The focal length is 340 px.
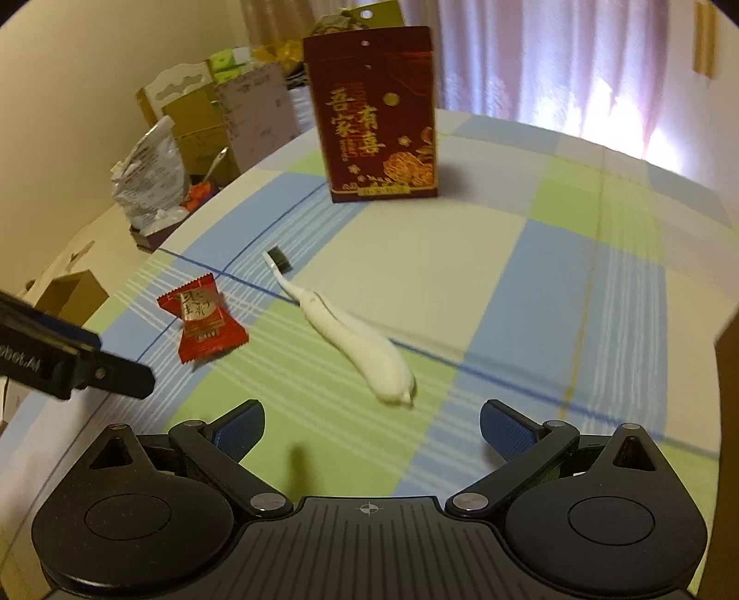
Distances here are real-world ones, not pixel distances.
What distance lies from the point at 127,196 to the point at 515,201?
3.471ft

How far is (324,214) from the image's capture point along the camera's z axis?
327 millimetres

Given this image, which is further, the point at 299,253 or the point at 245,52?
the point at 245,52

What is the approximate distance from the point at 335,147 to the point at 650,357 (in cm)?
30.8

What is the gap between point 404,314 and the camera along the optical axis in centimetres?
23.5

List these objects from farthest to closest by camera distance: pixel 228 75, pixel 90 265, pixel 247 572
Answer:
pixel 228 75 > pixel 90 265 > pixel 247 572

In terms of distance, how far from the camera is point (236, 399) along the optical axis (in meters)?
0.206

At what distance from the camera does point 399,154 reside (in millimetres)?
285

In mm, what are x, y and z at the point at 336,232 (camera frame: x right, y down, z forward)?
(-28, -78, 305)

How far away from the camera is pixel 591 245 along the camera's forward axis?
25.7 cm

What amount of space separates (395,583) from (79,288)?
88.8 centimetres

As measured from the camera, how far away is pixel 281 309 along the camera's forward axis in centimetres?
25.3

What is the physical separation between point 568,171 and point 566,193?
0.063 m

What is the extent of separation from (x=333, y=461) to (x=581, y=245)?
263mm

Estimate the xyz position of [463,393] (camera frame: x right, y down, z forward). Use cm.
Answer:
(5.5, 4.3, 19.1)

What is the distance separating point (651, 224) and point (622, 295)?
144 mm

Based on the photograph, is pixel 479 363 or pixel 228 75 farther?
pixel 228 75

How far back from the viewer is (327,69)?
225mm

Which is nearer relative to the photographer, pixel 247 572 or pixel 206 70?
pixel 247 572

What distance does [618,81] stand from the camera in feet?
2.495

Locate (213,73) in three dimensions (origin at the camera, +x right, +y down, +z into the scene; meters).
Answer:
(-0.620, -0.988, 1.024)

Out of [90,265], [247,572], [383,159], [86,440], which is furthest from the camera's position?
[90,265]

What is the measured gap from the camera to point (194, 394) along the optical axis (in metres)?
0.211
